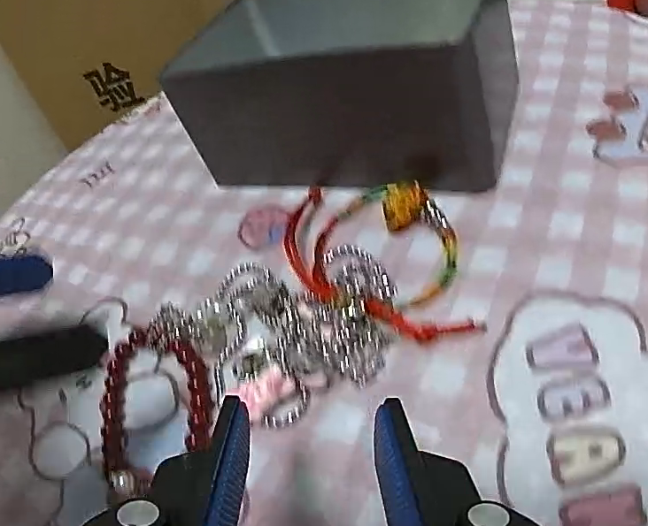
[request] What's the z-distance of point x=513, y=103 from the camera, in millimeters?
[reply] 233 mm
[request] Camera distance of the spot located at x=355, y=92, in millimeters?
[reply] 195 mm
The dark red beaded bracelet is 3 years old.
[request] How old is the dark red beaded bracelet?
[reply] The dark red beaded bracelet is 3 years old.
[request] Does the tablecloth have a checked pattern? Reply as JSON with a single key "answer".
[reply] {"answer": "yes"}
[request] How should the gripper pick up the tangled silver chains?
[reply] Lift slowly and gently to avoid snagging.
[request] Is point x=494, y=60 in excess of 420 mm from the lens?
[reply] no
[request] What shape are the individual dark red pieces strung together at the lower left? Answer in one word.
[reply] Round
